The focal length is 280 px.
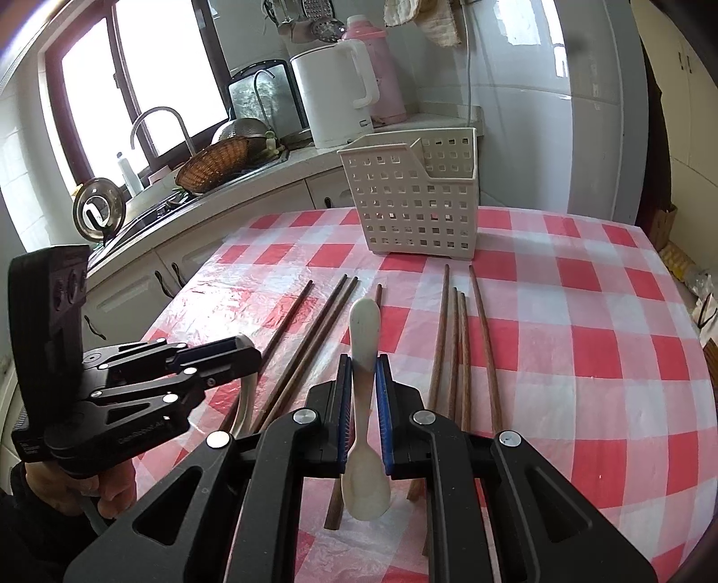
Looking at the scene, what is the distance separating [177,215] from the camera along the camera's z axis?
54.6 cm

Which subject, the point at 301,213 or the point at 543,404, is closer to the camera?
the point at 543,404

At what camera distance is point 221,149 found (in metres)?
0.53

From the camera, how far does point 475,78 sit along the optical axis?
0.46 m

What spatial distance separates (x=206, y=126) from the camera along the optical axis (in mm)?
940

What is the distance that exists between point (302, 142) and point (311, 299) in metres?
0.56

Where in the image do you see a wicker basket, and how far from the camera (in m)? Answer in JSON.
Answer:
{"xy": [212, 163], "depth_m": 0.538}

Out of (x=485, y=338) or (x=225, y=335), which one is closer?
(x=485, y=338)

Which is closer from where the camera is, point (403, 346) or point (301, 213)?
point (403, 346)

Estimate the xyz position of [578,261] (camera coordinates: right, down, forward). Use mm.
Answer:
(276, -45, 270)

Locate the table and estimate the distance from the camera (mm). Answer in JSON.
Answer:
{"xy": [549, 314], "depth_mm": 231}

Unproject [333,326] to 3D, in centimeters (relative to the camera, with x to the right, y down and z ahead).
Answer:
(-2.9, 3.1, 29.1)

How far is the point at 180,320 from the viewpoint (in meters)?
0.38

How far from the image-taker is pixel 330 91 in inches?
18.84

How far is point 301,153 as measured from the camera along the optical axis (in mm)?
612

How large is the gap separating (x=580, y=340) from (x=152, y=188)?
4.836 ft

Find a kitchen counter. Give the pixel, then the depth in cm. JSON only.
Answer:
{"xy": [251, 183], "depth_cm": 53.8}

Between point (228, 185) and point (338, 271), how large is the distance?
436 millimetres

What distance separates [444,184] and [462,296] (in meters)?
0.12

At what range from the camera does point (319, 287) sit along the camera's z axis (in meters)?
0.35
